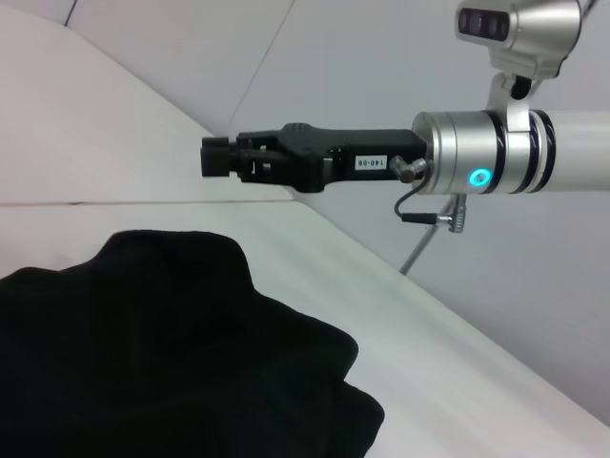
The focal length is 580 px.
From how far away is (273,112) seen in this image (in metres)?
0.958

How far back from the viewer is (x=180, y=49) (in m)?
1.015

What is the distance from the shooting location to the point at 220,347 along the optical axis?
393 millimetres

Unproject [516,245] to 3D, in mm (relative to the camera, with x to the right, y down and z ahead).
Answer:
(306, 19, 824)

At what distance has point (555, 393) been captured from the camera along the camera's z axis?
772 mm

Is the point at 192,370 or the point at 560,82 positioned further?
the point at 560,82

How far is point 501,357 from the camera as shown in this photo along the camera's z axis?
0.790m

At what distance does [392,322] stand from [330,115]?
37.9cm

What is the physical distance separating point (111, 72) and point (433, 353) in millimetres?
688

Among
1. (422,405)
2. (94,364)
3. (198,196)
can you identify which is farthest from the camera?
(198,196)

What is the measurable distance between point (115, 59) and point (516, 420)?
0.877m

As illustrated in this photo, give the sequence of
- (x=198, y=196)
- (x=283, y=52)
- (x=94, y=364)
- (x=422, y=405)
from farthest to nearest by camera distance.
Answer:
1. (x=283, y=52)
2. (x=198, y=196)
3. (x=422, y=405)
4. (x=94, y=364)

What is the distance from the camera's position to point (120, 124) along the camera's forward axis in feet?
2.502

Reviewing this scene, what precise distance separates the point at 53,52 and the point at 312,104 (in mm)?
399

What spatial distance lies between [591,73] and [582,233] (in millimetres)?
210

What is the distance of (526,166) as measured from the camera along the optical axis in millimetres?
415

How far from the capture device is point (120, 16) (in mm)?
1047

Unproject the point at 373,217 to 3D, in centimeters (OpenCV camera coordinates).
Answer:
(11.5, -2.4, 90.0)

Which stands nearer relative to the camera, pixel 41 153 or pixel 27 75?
pixel 41 153

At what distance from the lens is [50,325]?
326 mm

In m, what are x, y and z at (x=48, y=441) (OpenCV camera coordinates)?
(-0.113, 0.094, 0.264)

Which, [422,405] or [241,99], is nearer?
[422,405]

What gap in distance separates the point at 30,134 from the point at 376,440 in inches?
17.13
